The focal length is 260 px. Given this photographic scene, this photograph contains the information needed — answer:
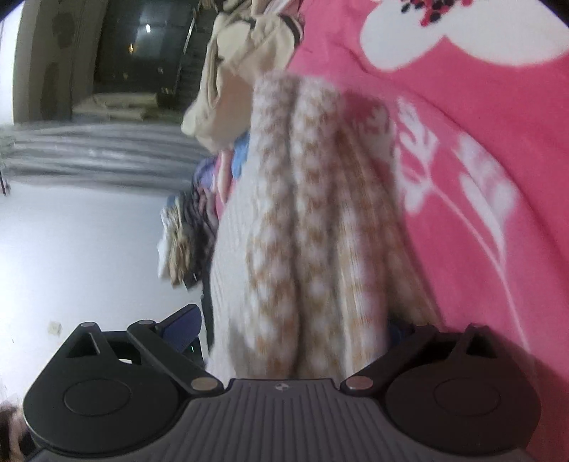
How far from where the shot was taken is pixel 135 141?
1.529m

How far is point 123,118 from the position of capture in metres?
2.089

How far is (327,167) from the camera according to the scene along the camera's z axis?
0.131 metres

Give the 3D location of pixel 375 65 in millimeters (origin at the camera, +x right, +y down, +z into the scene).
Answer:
(69, -136, 159)

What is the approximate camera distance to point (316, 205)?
12.3cm

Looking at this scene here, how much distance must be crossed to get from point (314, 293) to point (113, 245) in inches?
76.81

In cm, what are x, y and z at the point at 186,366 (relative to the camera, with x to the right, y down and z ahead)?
(-2.8, 3.5, 6.6)

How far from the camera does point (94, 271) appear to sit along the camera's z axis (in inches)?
56.72

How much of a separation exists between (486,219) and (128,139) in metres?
1.972

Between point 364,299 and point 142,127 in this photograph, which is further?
point 142,127

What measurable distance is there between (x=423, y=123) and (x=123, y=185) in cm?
212.5

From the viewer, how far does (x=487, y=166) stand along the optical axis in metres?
0.077

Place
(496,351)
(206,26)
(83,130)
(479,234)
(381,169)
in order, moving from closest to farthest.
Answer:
(496,351)
(479,234)
(381,169)
(83,130)
(206,26)

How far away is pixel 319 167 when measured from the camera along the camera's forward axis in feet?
0.424

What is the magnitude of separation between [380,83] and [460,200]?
0.107m

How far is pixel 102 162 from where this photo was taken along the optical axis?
1.550 meters

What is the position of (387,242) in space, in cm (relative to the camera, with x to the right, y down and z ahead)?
(5.1, -0.1, 12.5)

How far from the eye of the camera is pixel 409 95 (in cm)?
11.8

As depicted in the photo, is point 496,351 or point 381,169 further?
point 381,169

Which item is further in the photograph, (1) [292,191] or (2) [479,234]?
(1) [292,191]

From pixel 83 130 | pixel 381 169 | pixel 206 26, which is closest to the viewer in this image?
pixel 381 169

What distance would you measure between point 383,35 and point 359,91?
0.186 ft

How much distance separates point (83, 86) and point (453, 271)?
366.4 centimetres
